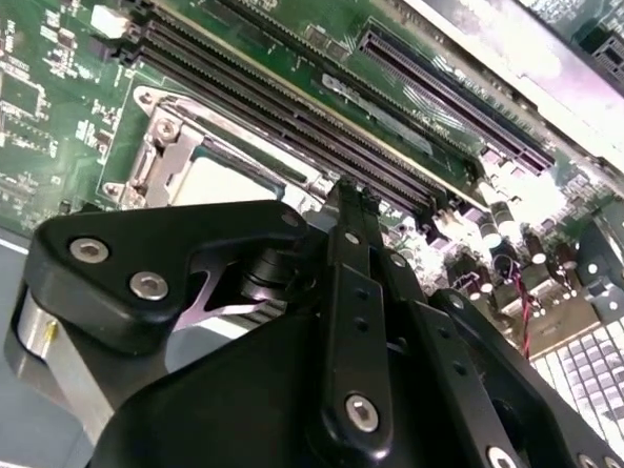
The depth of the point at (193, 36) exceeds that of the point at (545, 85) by 6.7cm.
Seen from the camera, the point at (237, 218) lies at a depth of 10.3cm.
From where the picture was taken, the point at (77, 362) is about 6.8cm away.
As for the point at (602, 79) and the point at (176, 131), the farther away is the point at (176, 131).
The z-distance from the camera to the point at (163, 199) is 19.2cm.
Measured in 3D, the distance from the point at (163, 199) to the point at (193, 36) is 7.4cm.
